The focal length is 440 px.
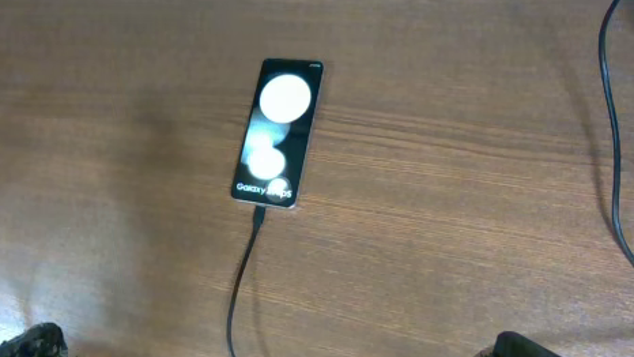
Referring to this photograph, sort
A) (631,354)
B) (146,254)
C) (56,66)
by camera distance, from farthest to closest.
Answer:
(56,66), (146,254), (631,354)

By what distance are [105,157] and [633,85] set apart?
55.3cm

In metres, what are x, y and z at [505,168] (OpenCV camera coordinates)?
(0.176, -0.009, 0.430)

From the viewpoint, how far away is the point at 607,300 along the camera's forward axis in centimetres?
38.6

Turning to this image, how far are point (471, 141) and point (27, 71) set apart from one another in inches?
22.22

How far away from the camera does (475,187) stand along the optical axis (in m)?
0.429

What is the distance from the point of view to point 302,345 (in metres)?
0.408

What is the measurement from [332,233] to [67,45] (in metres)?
0.441

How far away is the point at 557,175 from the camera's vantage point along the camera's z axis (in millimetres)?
421

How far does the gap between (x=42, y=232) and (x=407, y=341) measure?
1.369 feet

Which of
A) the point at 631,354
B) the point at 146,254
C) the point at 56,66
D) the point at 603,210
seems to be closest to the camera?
the point at 631,354

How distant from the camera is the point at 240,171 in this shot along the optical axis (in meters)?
0.469

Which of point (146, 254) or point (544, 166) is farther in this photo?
point (146, 254)

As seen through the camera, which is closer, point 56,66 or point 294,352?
point 294,352

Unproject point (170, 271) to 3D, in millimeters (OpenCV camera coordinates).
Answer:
(-153, 97, 449)

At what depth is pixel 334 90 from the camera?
48.2 centimetres

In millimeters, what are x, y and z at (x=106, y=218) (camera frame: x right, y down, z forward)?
(-237, 45, 479)

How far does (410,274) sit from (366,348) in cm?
7.8

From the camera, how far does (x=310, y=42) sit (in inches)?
19.94

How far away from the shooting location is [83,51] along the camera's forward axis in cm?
56.1

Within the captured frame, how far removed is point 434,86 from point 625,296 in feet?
0.818

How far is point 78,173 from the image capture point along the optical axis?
1.654 feet
